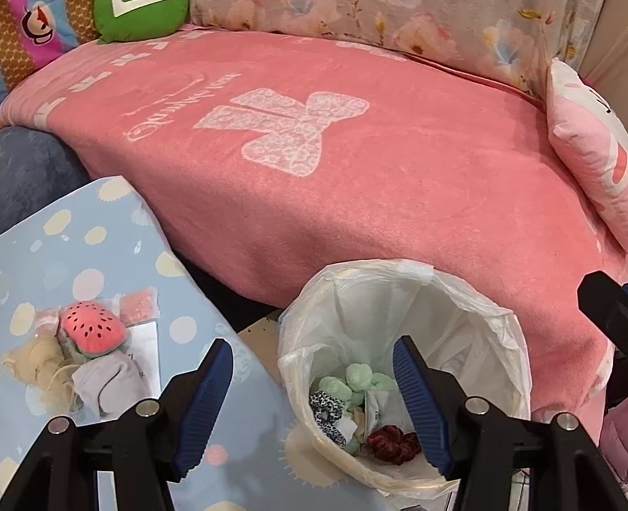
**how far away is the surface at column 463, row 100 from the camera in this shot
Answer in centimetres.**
Roughly 62.7 cm.

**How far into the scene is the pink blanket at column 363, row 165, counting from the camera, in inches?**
Maybe 17.1 in.

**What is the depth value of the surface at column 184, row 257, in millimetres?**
Maybe 555 mm.

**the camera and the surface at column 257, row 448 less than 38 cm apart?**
Yes

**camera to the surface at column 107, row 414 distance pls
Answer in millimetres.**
Maybe 216 mm.

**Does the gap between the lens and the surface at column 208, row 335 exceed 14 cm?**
Yes

